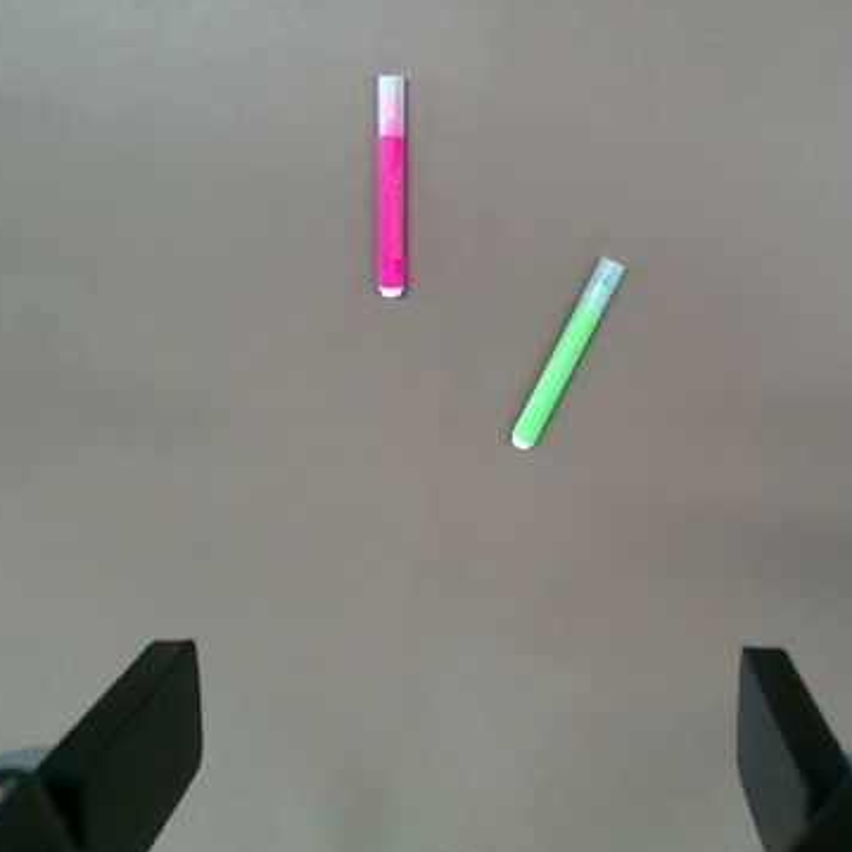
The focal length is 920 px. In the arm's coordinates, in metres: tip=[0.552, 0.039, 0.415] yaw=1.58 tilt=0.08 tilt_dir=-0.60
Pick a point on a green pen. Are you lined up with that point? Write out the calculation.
Green pen: at (599, 290)
Spot straight below the gripper: (545, 312)
Gap right in the picture: about 0.033 m
Gap up in the picture: about 0.015 m
Picture right, in the arm's axes = (cos(yaw), sin(yaw)) = (cos(1.58), sin(1.58)) = (-0.009, 1.000)
Picture up, in the arm's axes = (-sin(yaw), cos(yaw)) = (-1.000, -0.009)
Move = gap right * picture right + gap up * picture up = 0.033 * (-0.009, 1.000) + 0.015 * (-1.000, -0.009) = (-0.015, 0.033) m
New position = tip + move = (0.552, 0.039) + (-0.015, 0.033) = (0.537, 0.072) m
Distance to move = sqrt((-0.015)^2 + 0.033^2) = 0.036 m
Lined up (within 0.02 m)? 0.036 >= 0.02, so no
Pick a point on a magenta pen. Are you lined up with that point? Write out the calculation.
Magenta pen: at (388, 84)
Spot straight below the gripper: (545, 312)
Gap right in the picture: about -0.091 m
Gap up in the picture: about 0.138 m
Picture right, in the arm's axes = (cos(yaw), sin(yaw)) = (cos(1.58), sin(1.58)) = (-0.009, 1.000)
Picture up, in the arm's axes = (-sin(yaw), cos(yaw)) = (-1.000, -0.009)
Move = gap right * picture right + gap up * picture up = -0.091 * (-0.009, 1.000) + 0.138 * (-1.000, -0.009) = (-0.137, -0.092) m
New position = tip + move = (0.552, 0.039) + (-0.137, -0.092) = (0.415, -0.053) m
Distance to move = sqrt((-0.137)^2 + (-0.092)^2) = 0.165 m
Lined up (within 0.02 m)? 0.165 >= 0.02, so no
